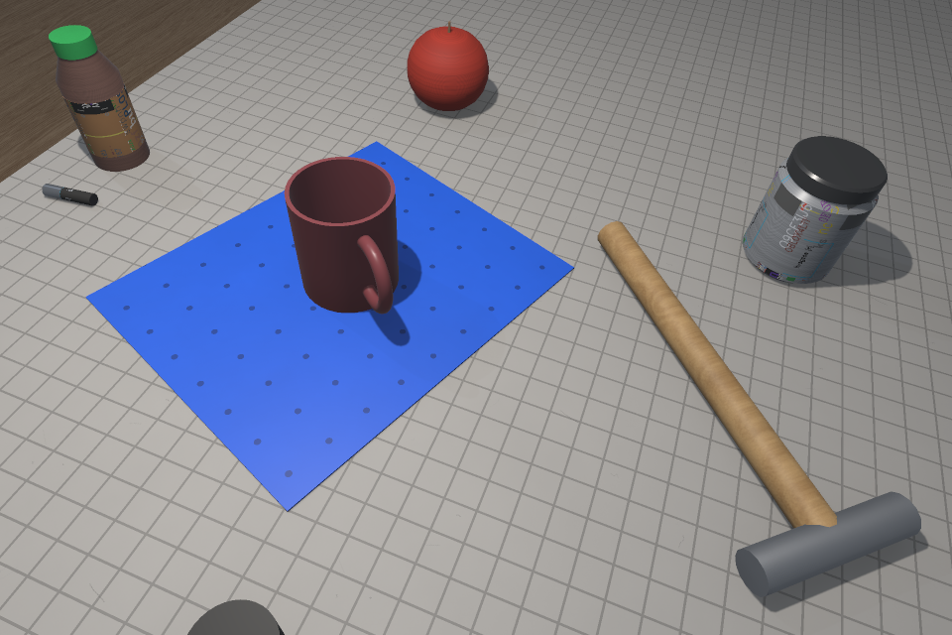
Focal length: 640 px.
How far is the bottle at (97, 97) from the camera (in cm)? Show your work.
Real size ≈ 4.7 cm
Edge pixels: (70, 110), (124, 85)
Apparent size = √((124 − 70)² + (110 − 85)²) = 60 px
Distance = focal length × real size ÷ apparent size = 640 × 4.7 ÷ 60 = 50.1 cm
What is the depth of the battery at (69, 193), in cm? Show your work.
Real size ≈ 4.8 cm
Edge pixels: (42, 188), (97, 200)
Apparent size = √((97 − 42)² + (200 − 188)²) = 56 px
Distance = focal length × real size ÷ apparent size = 640 × 4.8 ÷ 56 = 54.9 cm
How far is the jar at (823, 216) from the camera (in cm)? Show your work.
Real size ≈ 7.3 cm
Edge pixels: (771, 180), (853, 237)
Apparent size = √((853 − 771)² + (237 − 180)²) = 100 px
Distance = focal length × real size ÷ apparent size = 640 × 7.3 ÷ 100 = 46.7 cm
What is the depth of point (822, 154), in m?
0.479
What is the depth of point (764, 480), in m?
0.399
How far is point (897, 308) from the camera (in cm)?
52.0
